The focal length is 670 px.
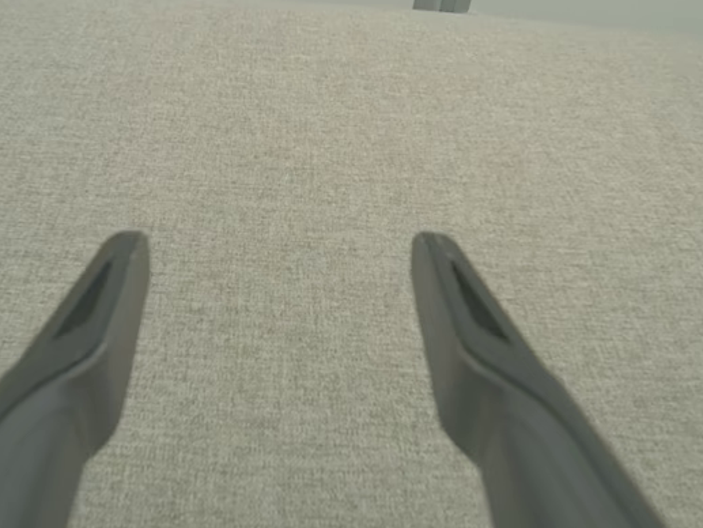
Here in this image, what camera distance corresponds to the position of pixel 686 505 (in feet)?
0.631

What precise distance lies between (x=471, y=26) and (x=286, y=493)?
33.9 centimetres

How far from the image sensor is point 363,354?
0.685 ft

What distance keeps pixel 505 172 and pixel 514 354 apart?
0.213 metres

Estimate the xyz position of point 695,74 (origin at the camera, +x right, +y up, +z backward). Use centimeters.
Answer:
(19.5, 10.9, -39.4)

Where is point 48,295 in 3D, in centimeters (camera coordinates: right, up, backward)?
(-9.7, -1.0, -20.4)

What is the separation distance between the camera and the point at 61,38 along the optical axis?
33.3cm

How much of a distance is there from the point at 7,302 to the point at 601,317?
0.194 meters

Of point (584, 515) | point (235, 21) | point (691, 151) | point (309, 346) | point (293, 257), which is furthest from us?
point (235, 21)

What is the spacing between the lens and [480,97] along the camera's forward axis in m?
0.333

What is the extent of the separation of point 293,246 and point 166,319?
5.4 centimetres

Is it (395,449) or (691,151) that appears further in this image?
(691,151)

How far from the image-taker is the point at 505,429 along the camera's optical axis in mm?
77

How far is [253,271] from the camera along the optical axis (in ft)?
0.737

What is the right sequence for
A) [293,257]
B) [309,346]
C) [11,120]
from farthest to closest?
1. [11,120]
2. [293,257]
3. [309,346]

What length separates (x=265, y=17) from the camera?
39.0 centimetres

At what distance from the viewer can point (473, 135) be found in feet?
0.995

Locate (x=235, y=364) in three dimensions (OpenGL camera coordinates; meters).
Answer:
(-0.034, -0.029, -0.199)

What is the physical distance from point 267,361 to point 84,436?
0.123 metres

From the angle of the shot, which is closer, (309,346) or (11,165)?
(309,346)

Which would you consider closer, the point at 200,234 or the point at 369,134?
the point at 200,234

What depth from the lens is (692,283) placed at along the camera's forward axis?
251 mm

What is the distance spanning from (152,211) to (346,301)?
0.079 meters
